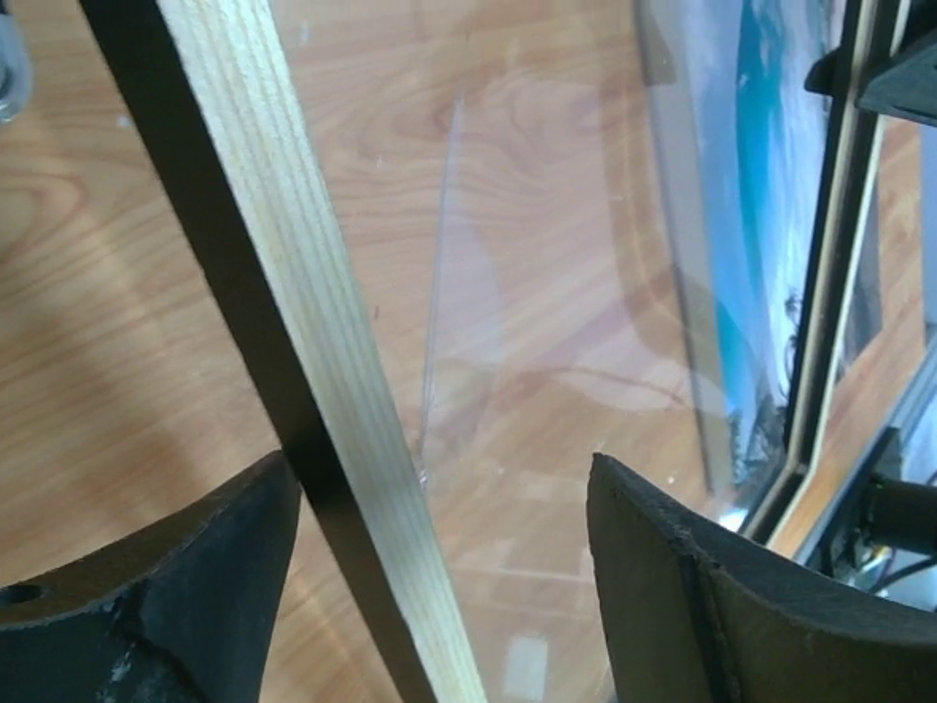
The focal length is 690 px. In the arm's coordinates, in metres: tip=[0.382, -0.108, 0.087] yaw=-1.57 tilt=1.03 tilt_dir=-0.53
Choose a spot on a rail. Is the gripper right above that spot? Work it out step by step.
Rail: pixel (287, 272)
Spot straight below the gripper: (268, 430)
Offset right in the picture: about -0.046 m, ignoring height (the point only appears right of the landing spot because of the viewpoint)
Offset up in the picture: about 0.037 m
Picture right, in the arm's axes = (cos(yaw), sin(yaw)) = (cos(-1.57), sin(-1.57)) = (0.001, -1.000)
Picture up, in the arm's axes = (-sin(yaw), cos(yaw)) = (1.000, 0.001)
Move = offset right * picture right + offset up * picture up = -0.046 * (0.001, -1.000) + 0.037 * (1.000, 0.001) = (0.037, 0.046) m
Goal = tip + move = (0.382, -0.108) + (0.037, 0.046) = (0.419, -0.062) m
Distance to move = sqrt(0.037^2 + 0.046^2) = 0.059 m
Lined up (within 0.02 m)? 0.059 >= 0.02, so no
